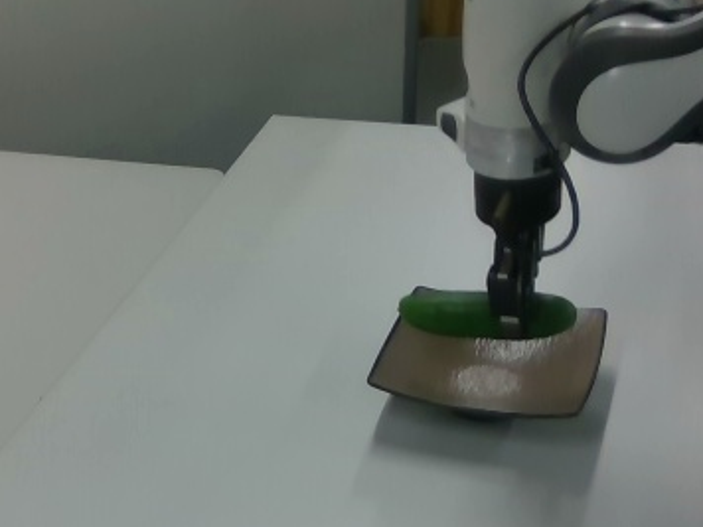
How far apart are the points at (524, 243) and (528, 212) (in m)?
0.04
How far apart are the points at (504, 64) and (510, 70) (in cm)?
0.7
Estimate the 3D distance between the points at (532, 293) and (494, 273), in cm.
11.5
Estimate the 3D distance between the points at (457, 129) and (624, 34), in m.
0.21
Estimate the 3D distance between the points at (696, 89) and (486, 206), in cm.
23.6
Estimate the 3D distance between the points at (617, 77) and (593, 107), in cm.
2.5
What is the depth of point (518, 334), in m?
1.14
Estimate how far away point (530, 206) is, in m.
1.04
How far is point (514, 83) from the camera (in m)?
0.96
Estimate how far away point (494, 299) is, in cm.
109.0
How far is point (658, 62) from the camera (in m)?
0.84
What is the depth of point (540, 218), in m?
1.05
